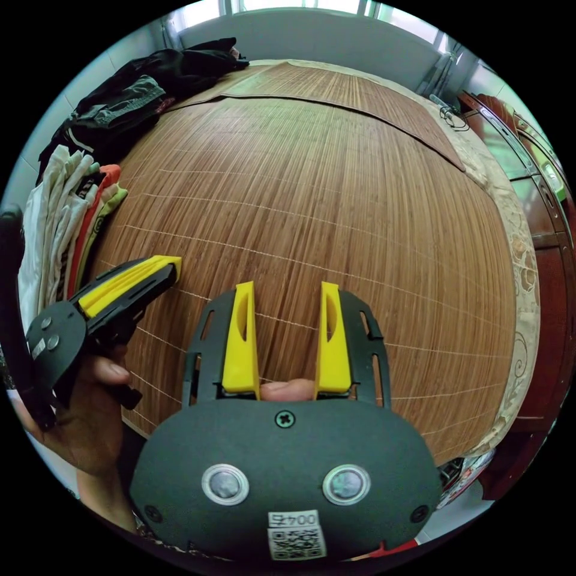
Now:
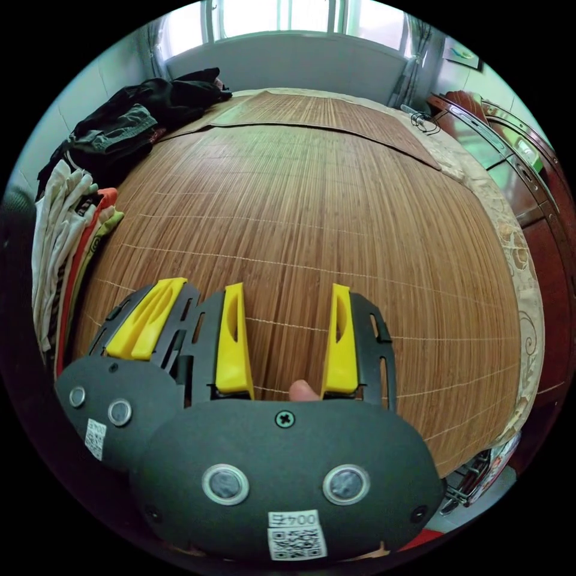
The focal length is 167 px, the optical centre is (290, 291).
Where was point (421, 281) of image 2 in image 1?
[426, 291]
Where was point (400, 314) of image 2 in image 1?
[399, 322]
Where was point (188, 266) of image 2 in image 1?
[194, 254]
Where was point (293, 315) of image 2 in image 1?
[297, 313]
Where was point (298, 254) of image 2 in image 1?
[307, 251]
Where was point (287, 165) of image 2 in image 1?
[304, 147]
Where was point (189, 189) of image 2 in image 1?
[197, 166]
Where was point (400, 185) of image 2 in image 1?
[422, 183]
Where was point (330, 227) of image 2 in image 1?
[344, 224]
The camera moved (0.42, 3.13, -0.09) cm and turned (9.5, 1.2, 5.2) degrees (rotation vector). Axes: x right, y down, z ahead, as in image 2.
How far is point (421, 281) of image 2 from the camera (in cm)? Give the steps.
In image 1: (426, 291)
Lens distortion: too large to triangulate
Depth by eye ≈ 21.5 cm
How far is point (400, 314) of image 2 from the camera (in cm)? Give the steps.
In image 1: (399, 322)
Lens distortion: too large to triangulate
Depth by eye ≈ 19.8 cm
